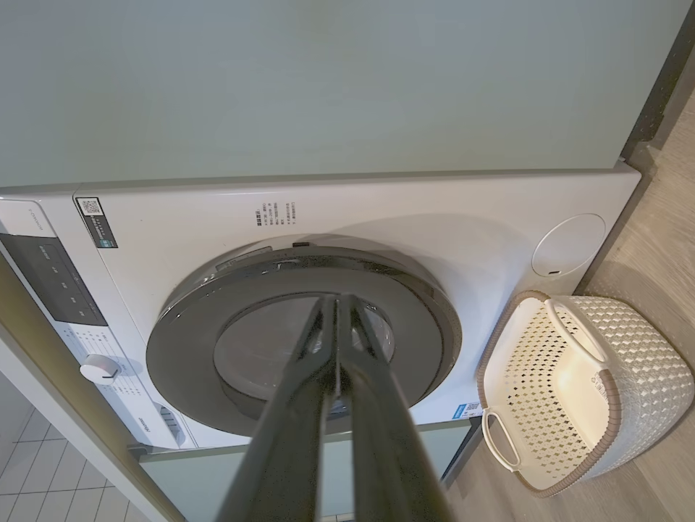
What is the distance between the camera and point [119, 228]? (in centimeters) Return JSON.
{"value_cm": 37.0}
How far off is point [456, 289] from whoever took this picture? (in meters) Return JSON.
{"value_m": 0.523}
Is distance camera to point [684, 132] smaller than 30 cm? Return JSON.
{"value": false}
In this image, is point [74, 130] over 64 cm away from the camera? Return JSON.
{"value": false}
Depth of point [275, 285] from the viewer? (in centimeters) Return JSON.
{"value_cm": 42.5}
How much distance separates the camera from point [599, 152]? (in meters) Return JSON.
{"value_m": 0.416}
